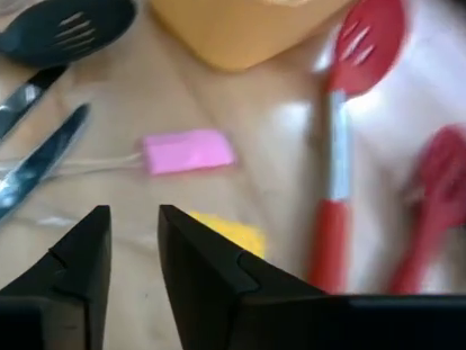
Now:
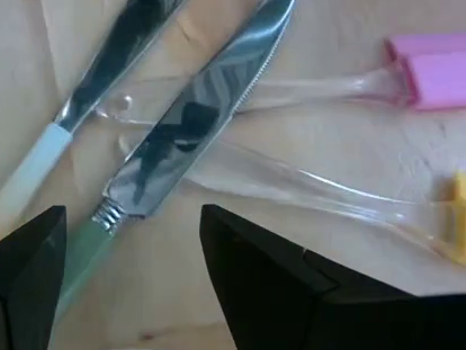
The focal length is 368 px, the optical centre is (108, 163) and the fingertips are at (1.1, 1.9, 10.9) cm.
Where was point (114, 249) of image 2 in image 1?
out of view
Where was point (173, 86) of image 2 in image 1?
[13, 163]
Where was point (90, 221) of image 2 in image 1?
out of view
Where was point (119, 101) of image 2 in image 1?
out of view
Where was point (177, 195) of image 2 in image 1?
[7, 225]
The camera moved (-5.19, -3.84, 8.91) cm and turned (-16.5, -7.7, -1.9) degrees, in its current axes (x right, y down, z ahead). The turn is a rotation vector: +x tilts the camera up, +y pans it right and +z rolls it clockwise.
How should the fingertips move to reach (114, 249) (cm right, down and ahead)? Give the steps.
In image 1: out of view, so can't triangulate
Estimated depth ≈ 12.3 cm
Right of the camera = (x - centre x) × depth / focal length = (114 - 108) × 12.3 / 368 = 0.2 cm
Down from the camera = (y - centre y) × depth / focal length = (249 - 163) × 12.3 / 368 = 2.9 cm
From the fingertips = (right, down, depth) - fingertips = (0.2, 2.9, 12.3) - (1.1, 1.9, 10.9) = (-0.9, 1.0, 1.4) cm
Would the fingertips close on that exact spot? maybe
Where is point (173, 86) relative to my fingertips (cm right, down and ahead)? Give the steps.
In image 1: (13, 163)
Lens distortion: small
Corrected for the turn = (13, 163) rotated by (16.5, 7.7, 1.9) degrees = (63, 53)
Parallax in x = 63 - 173 = -110 px
Pixels from centre = 63 - 108 = -45 px
Depth = (focal length × move right - pixels from centre × move ahead) / parallax = (368 × (-5.19) - (-45) × 8.91) / (-110) = (-1909.92 - (-400.95)) / (-110) = -1508.97 / (-110) = 13.7 cm
Right of the camera = (x - centre x) × depth / focal length = (173 - 108) × 13.7 / 368 = 2.4 cm
Down from the camera = (y - centre y) × depth / focal length = (86 - 163) × 13.7 / 368 = -2.9 cm
From the fingertips = (right, down, depth) - fingertips = (2.4, -2.9, 13.7) - (1.1, 1.9, 10.9) = (1.3, -4.8, 2.8) cm
Would the fingertips close on that exact spot? no
